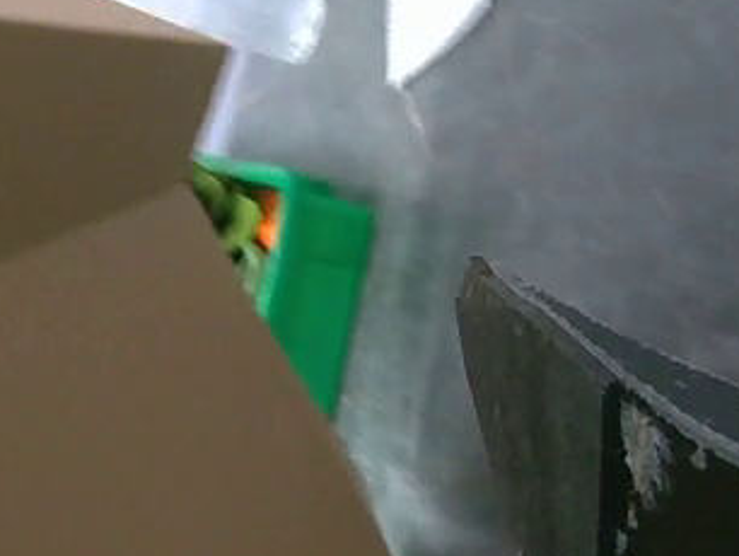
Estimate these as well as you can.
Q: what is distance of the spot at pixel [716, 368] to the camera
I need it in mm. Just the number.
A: 325
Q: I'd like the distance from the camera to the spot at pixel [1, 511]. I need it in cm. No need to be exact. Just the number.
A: 21
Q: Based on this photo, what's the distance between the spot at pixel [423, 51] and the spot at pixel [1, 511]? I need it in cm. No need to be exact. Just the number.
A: 39
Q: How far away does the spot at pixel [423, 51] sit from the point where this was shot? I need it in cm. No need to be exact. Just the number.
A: 53
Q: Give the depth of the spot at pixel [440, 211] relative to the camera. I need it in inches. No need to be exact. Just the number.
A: 19
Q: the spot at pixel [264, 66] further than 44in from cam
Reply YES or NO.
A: NO
